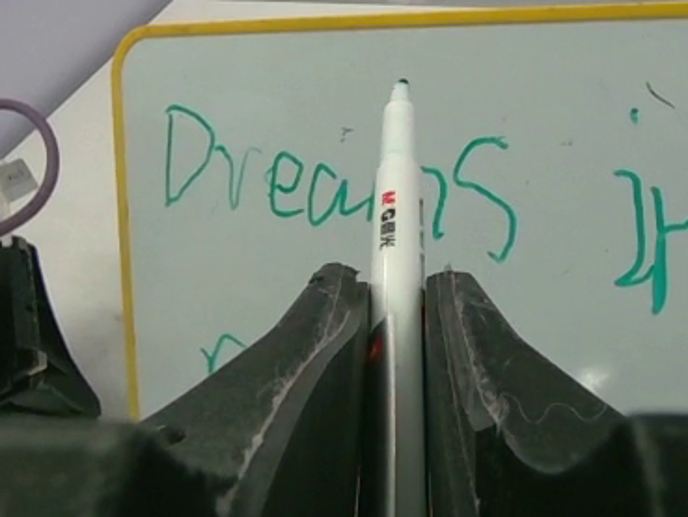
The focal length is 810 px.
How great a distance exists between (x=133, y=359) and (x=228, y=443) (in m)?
0.382

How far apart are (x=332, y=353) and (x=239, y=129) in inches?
11.53

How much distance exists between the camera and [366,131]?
1.127 feet

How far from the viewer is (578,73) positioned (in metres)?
0.292

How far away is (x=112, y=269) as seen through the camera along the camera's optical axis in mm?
669

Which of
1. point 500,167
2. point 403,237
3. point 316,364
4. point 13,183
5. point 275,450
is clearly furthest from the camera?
point 13,183

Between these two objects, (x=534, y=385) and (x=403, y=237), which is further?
(x=403, y=237)

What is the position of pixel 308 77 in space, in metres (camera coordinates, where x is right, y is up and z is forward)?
(-0.015, 0.080, 0.353)

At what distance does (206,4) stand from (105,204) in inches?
12.85

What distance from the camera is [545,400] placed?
0.273ft

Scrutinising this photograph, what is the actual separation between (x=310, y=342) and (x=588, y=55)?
22.5 centimetres

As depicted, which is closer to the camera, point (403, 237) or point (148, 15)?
point (403, 237)

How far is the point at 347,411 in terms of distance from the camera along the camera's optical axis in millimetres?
98

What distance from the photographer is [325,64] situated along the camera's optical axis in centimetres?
34.7

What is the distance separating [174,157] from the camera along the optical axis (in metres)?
0.401

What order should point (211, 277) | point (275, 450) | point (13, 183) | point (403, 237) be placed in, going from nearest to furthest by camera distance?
1. point (275, 450)
2. point (403, 237)
3. point (211, 277)
4. point (13, 183)

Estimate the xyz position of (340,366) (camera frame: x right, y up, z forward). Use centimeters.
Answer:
(0.0, -1.2, 9.6)

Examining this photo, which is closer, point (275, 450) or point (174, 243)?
point (275, 450)

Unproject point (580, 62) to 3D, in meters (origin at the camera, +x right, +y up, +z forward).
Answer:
(0.089, 0.073, 0.291)

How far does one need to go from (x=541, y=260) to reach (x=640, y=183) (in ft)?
0.162

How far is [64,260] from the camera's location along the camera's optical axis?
70.0 cm

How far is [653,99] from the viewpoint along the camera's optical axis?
280 mm

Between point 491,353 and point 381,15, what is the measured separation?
25.7 cm
